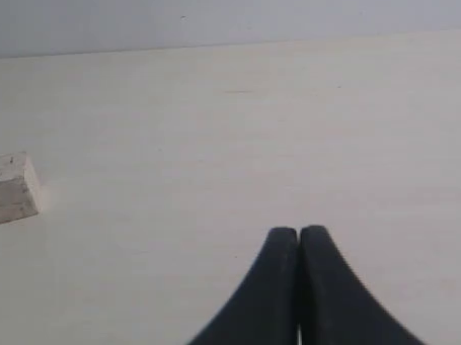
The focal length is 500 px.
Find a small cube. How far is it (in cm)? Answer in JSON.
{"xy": [4, 189], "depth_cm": 38.8}
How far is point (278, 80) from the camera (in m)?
0.59
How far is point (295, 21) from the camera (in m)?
0.68
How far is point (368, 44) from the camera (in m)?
0.67
